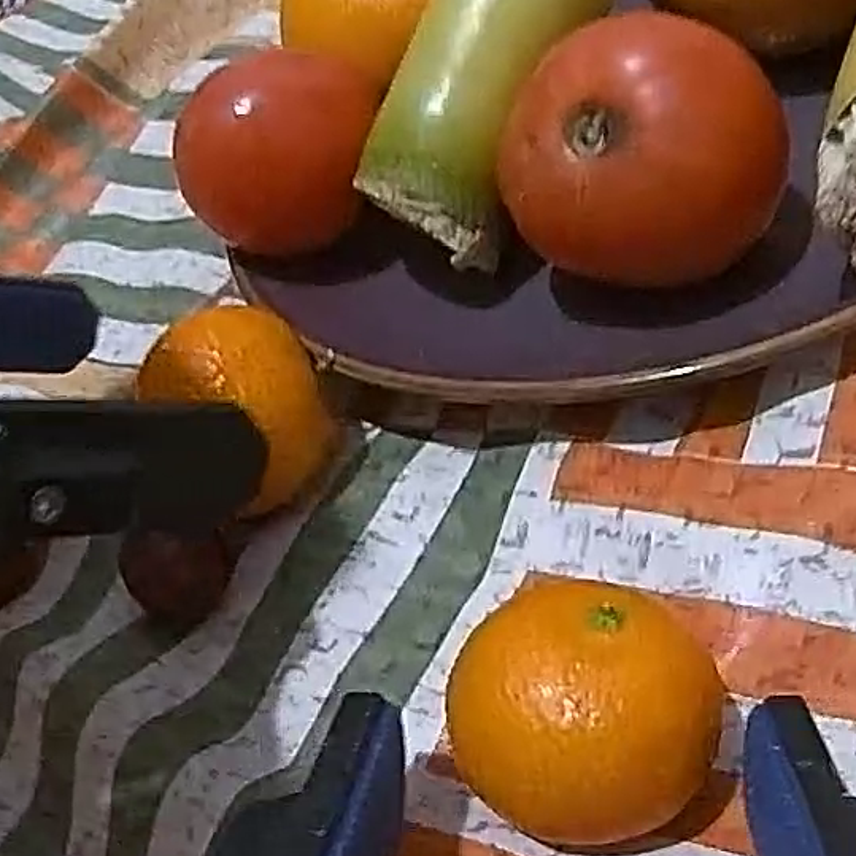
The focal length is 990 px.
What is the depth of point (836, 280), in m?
0.157
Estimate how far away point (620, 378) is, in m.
0.151
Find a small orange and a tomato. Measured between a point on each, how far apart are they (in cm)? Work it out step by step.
Small orange: at (580, 699), depth ≈ 11.1 cm
Tomato: at (642, 154), depth ≈ 14.7 cm
Gap in the image plane ≈ 7.7 cm
Depth gap = 14.7 − 11.1 = 3.6 cm
Distance = √(gap in the image plane² + depth gap²) = √(7.7² + 3.6²) = 8.5 cm
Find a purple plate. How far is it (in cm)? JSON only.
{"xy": [377, 305], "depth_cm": 19.4}
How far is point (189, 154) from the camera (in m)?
0.186
